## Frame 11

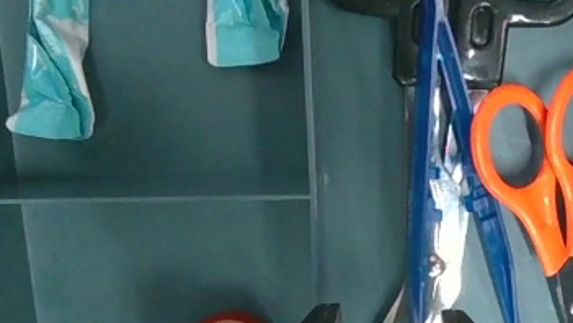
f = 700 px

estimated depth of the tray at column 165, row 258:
18 centimetres
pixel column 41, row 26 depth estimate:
17 centimetres
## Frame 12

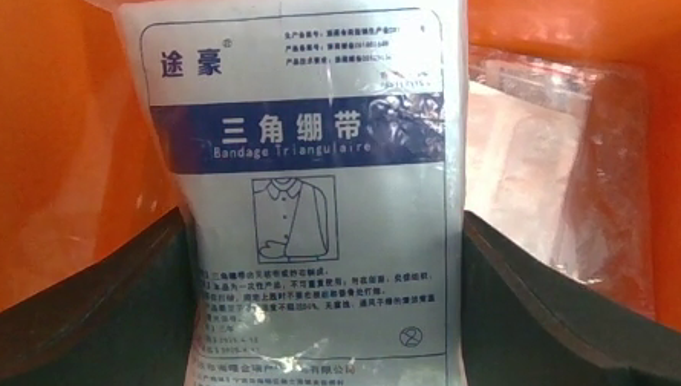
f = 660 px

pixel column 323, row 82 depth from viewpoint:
12 centimetres
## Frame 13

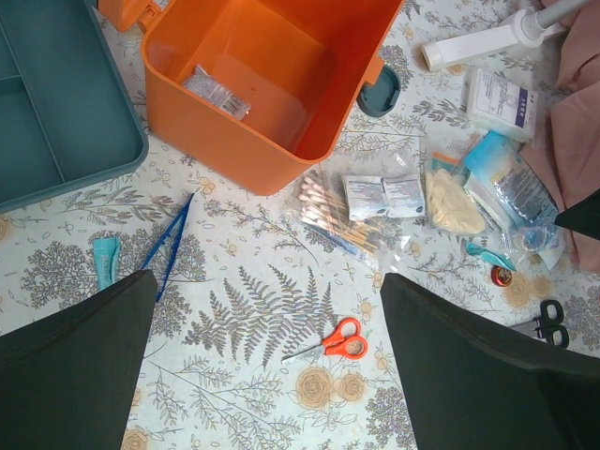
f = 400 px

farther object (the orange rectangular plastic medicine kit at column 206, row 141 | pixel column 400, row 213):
pixel column 400, row 213
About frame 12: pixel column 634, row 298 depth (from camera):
29 centimetres
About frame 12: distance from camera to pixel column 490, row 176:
29 centimetres
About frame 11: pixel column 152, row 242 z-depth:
18 centimetres
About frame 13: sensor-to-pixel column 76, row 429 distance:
9 centimetres
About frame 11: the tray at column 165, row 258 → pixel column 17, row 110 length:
5 centimetres
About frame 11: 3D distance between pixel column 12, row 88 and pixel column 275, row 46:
6 centimetres
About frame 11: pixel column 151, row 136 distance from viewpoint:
18 centimetres
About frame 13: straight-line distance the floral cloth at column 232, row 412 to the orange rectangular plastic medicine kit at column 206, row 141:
25 centimetres
